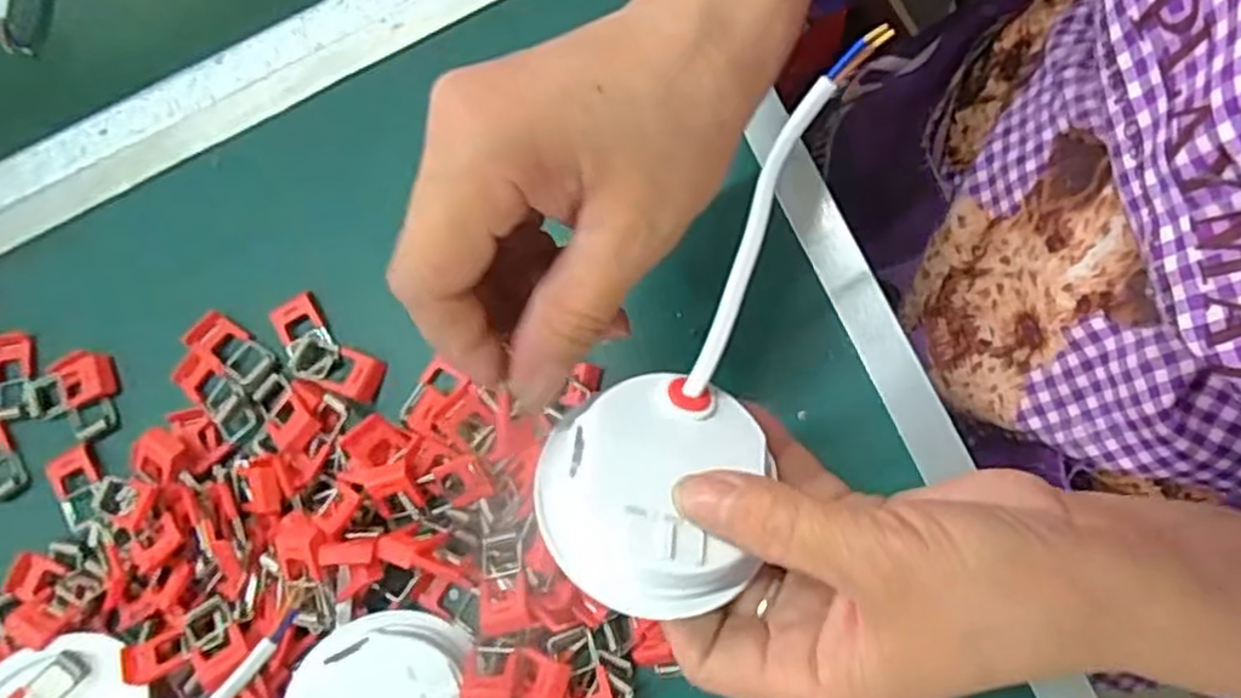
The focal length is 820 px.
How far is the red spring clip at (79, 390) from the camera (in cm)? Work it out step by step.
Edge pixels: (84, 350), (84, 440)
Real size ≈ 3.8 cm
Size in pixels = 440 - 350 = 90 px
Distance = focal length * real size / size in pixels = 820 * 3.8 / 90 = 34.6 cm
